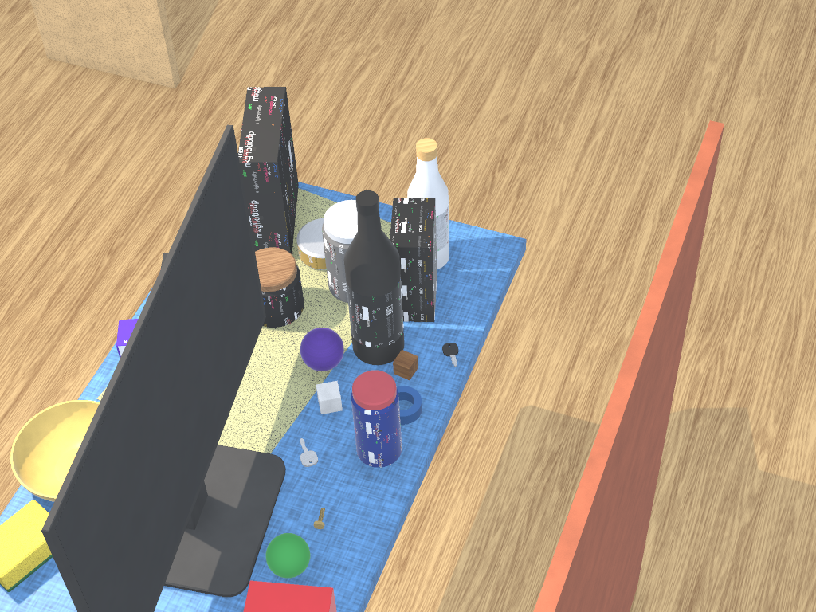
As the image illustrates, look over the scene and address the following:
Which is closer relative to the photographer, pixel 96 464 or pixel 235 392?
pixel 96 464

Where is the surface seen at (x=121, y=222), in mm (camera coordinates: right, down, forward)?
(-735, -214, 3523)

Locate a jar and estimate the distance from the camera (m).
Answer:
(376, 418), 1.777 m

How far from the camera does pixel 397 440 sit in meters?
1.839

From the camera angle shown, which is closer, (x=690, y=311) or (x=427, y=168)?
(x=427, y=168)

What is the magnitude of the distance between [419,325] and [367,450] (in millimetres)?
265

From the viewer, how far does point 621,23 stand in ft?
13.084

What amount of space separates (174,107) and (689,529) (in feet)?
6.084

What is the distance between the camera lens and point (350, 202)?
1999 mm

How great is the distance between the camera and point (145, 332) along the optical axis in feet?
4.876

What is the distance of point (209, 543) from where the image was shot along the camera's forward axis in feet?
5.869

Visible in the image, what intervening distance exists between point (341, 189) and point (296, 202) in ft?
4.523

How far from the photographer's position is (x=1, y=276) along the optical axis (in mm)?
3413

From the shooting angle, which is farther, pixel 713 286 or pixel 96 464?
pixel 713 286

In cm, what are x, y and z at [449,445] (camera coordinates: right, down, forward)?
(9.3, 30.8, 303.8)

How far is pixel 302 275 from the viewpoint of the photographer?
2.104 metres

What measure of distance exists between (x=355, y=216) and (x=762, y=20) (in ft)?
7.827

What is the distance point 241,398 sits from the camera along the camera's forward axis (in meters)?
1.953
